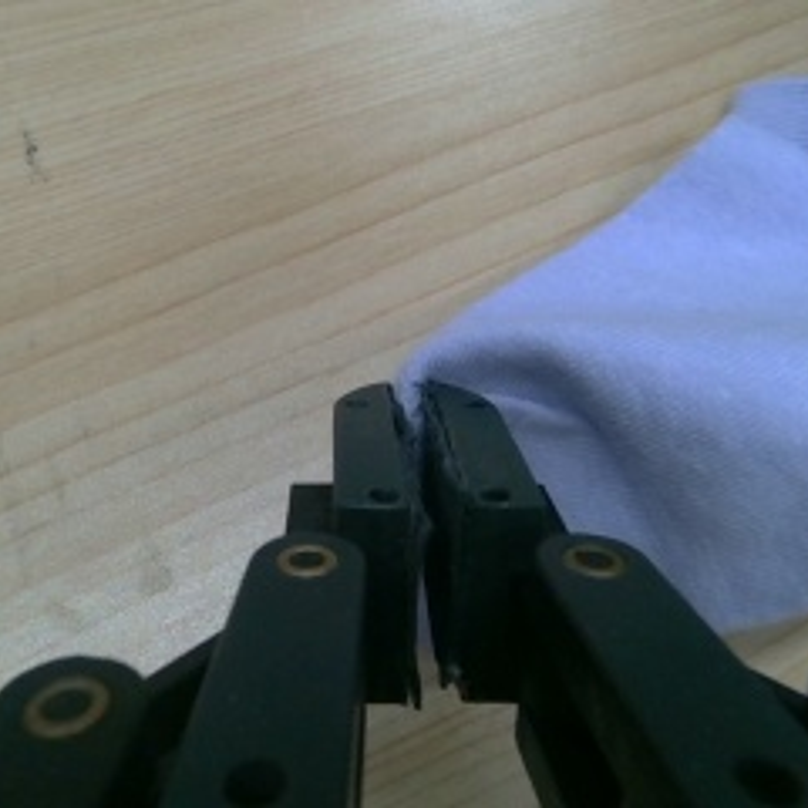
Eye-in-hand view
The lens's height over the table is 5 inches.
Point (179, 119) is 0 inches above the table.
